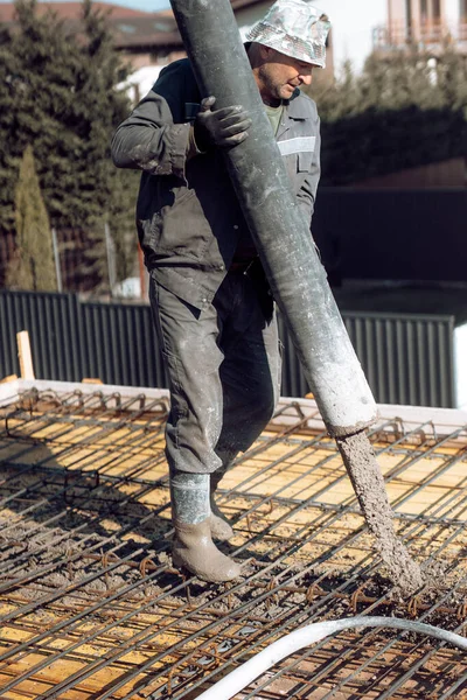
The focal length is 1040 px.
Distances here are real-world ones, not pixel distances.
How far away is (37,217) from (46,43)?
4.58 meters

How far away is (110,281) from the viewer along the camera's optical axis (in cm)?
1656

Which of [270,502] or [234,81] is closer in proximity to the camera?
[234,81]

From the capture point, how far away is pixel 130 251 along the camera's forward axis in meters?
17.3

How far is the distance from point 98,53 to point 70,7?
1896cm

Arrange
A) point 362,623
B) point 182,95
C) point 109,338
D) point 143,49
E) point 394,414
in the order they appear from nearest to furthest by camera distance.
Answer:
1. point 362,623
2. point 182,95
3. point 394,414
4. point 109,338
5. point 143,49

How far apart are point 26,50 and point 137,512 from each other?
15850mm

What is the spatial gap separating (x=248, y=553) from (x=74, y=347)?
6.22 m

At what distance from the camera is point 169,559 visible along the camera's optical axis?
3.65 meters

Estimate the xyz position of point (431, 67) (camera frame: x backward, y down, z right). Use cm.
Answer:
(-2861, -779, 545)

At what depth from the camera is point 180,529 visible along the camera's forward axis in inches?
131

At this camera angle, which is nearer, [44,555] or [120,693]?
[120,693]

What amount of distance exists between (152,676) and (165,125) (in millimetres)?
1569

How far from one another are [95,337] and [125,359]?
1.30 ft

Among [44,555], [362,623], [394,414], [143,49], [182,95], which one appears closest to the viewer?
[362,623]

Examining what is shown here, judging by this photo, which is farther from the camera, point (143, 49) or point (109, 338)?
point (143, 49)

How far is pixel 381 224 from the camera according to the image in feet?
62.1

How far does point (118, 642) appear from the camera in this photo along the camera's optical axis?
121 inches

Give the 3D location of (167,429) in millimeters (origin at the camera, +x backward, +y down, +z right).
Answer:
(-3342, 257, -212)

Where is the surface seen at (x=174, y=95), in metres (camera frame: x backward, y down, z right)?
(-3.19, -0.78, -0.18)

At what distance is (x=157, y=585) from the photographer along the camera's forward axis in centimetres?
348

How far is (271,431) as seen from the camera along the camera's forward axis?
5238mm

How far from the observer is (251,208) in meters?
3.09
